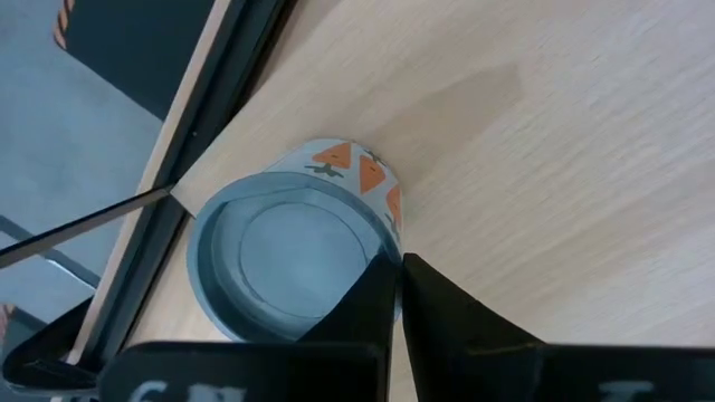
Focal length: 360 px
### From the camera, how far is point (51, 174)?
It's roughly 97.4 centimetres from the lens.

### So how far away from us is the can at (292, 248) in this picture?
I'd say 11.5 centimetres.

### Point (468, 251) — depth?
15.3 centimetres, roughly.

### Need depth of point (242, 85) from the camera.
Point (242, 85) sits about 15.3 centimetres away.

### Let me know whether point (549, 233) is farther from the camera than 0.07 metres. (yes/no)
Yes.

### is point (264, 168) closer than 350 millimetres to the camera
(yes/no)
Yes.

